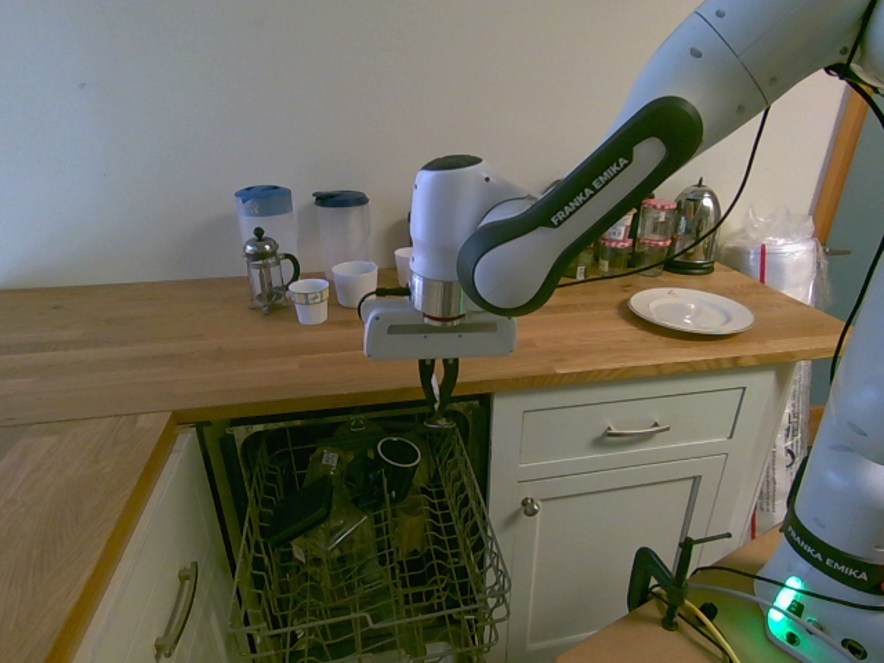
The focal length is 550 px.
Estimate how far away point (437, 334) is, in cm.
71.1
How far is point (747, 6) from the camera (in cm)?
45.0
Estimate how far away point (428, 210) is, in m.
0.610
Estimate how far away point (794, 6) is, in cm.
43.6
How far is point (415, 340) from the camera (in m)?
0.711
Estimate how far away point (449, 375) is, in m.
0.754
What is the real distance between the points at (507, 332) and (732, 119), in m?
0.344
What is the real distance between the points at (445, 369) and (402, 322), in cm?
9.7
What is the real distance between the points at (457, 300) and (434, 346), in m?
0.085
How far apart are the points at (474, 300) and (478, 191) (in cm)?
12.9
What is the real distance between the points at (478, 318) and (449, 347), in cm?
5.9
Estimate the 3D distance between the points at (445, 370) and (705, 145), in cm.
40.9
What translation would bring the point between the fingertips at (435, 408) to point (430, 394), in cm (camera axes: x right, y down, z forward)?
-0.7, -2.3, -2.8
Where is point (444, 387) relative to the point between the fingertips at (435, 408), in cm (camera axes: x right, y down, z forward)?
1.2, -3.3, -3.1
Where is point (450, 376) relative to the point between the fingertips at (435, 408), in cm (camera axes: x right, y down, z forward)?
2.1, -4.9, -3.9
